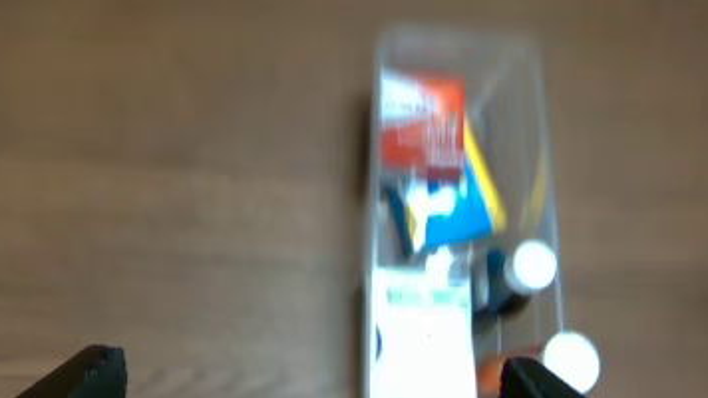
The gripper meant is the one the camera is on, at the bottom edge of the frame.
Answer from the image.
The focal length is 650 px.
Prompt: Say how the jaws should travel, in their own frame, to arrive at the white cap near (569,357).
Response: Right: 0.153 m, down: 0.200 m, forward: 0.215 m

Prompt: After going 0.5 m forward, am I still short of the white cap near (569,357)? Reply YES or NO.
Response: NO

